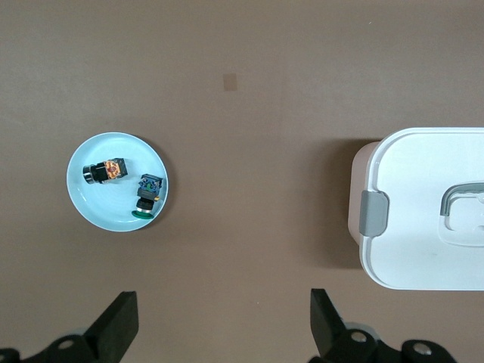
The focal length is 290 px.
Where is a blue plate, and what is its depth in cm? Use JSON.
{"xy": [107, 204], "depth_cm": 55.5}
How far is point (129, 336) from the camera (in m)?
0.14
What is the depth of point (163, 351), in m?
0.61
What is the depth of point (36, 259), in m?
0.58
